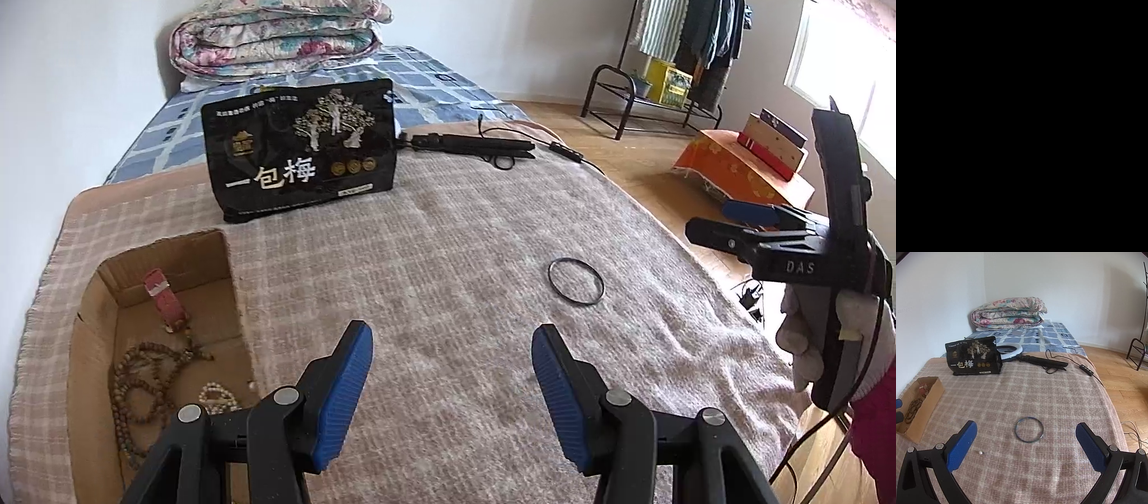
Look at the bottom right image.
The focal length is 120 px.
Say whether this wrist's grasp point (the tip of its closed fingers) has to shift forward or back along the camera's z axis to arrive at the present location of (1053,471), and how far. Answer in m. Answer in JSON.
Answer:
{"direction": "forward", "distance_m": 0.054}

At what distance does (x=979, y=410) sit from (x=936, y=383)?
0.658 ft

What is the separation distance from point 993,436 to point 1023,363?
0.34 meters

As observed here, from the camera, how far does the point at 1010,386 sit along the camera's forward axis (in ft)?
1.32

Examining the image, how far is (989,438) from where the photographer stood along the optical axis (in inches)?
9.93

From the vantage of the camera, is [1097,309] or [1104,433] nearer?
[1104,433]

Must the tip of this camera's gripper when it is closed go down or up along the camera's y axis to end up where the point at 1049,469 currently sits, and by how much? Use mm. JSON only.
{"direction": "down", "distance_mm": 139}

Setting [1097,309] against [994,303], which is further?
[1097,309]

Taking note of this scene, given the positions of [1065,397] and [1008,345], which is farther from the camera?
[1008,345]

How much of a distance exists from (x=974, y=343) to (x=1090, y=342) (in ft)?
5.50

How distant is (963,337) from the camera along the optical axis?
1023 millimetres

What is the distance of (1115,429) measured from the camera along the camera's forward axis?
0.739 feet

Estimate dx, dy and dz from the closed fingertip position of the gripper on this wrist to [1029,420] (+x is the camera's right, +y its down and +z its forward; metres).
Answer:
(0.015, 0.061, 0.163)

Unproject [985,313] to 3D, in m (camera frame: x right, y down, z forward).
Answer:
(-0.365, -0.648, 1.022)

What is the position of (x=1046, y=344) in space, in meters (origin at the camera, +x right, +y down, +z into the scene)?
(0.156, -0.218, 0.742)

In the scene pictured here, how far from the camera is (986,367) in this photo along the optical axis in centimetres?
44.3

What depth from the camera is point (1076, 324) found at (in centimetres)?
140.2

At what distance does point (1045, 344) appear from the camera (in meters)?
0.74

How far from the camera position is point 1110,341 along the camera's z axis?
4.639 feet

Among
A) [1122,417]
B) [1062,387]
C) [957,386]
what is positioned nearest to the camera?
[1062,387]

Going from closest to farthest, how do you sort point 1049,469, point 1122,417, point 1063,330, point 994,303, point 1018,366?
point 1049,469
point 1018,366
point 1122,417
point 994,303
point 1063,330

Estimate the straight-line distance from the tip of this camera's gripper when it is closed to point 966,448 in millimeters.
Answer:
71

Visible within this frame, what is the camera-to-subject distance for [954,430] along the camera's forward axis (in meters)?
0.27

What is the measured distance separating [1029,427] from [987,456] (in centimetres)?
12.4

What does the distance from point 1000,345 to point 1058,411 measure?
0.56 meters

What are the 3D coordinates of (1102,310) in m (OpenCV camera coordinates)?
(1.093, -0.967, 1.178)

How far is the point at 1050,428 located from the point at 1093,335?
5.576 ft
